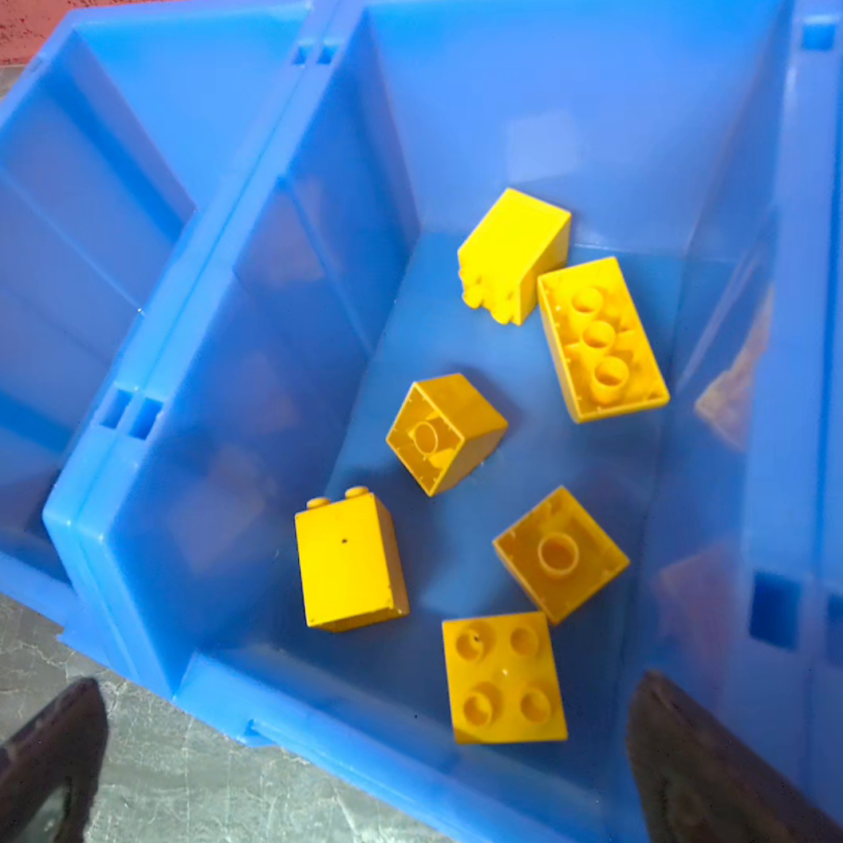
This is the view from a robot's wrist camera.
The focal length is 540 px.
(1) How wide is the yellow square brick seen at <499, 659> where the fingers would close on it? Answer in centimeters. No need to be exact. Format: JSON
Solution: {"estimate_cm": 3}
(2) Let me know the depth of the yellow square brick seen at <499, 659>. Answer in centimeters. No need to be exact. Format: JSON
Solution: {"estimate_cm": 16}
